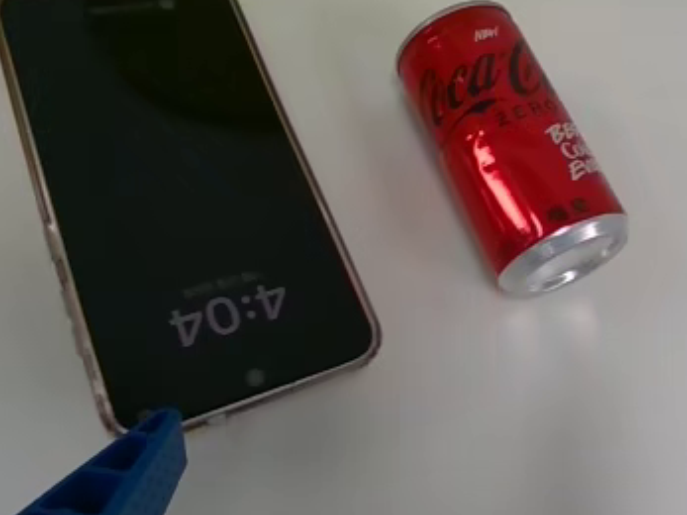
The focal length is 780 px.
Input: What's the red can's width?
Output: approximately 0.05 meters
Input: If you measured the red can with a tape, what would you get along its longest side?
Output: approximately 0.11 meters
Input: So how far away from us is the phone in this picture?
Output: approximately 0.24 meters
Input: How distant is the phone seen at (177, 189) from the red can seen at (511, 145)?
Output: approximately 0.11 meters
